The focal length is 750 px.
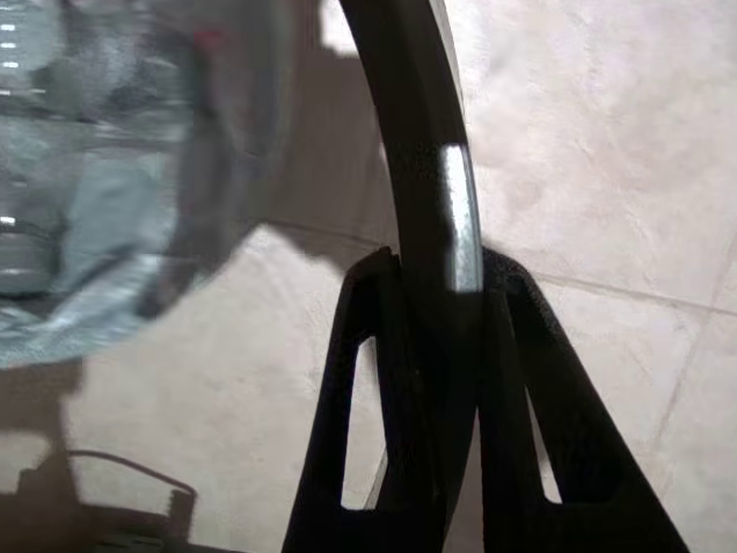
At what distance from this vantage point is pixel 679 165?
580 mm

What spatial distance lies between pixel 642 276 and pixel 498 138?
0.170 meters

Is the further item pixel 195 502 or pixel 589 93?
pixel 195 502

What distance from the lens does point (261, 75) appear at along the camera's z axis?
0.999ft

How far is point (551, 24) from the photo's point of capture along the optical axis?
0.540 meters

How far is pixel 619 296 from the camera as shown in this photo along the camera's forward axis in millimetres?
616

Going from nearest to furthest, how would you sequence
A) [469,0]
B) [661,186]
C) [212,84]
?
1. [212,84]
2. [469,0]
3. [661,186]

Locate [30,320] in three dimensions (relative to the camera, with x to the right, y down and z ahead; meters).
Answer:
(-0.140, 0.018, 0.309)

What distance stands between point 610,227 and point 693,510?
11.88 inches

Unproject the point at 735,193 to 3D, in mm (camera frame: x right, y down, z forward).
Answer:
(293, -66, 588)

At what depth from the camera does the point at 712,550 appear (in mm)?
707

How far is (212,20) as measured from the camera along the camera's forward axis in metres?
0.305

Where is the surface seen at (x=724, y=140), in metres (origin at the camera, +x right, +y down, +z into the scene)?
(0.277, -0.105, 0.574)

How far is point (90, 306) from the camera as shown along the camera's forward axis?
31.0cm

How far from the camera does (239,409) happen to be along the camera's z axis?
0.639 meters

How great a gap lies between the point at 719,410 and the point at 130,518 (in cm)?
54.1

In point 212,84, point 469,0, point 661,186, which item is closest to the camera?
point 212,84

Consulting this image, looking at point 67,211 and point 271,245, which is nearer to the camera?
point 67,211

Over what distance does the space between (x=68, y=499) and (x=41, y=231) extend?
43.1 centimetres

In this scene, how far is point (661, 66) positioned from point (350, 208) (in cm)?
25.6

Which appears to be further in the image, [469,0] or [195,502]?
[195,502]

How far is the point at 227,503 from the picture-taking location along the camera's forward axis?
2.195 ft

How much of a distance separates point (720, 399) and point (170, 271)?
0.534 metres
